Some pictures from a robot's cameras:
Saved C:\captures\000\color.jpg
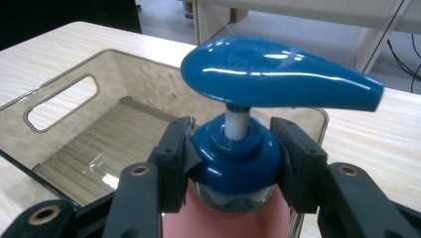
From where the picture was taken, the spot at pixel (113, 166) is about 24 cm away.
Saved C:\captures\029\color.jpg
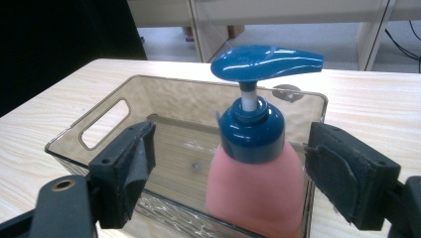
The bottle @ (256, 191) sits 12 cm from the camera.
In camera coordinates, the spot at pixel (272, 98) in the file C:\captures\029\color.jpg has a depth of 25 cm.
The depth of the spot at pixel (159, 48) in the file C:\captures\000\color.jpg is 43 cm.
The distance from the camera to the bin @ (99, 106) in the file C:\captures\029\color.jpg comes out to 28 cm.
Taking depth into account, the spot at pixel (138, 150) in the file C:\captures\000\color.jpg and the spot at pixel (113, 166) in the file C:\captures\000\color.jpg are 3 cm apart.
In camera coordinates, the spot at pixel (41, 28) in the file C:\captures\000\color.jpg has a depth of 107 cm.
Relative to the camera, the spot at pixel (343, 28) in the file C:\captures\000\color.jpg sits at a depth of 202 cm.
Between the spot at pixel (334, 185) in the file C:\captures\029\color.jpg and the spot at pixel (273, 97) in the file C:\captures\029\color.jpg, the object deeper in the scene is the spot at pixel (273, 97) in the file C:\captures\029\color.jpg.
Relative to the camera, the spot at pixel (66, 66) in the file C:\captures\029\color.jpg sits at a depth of 120 cm.
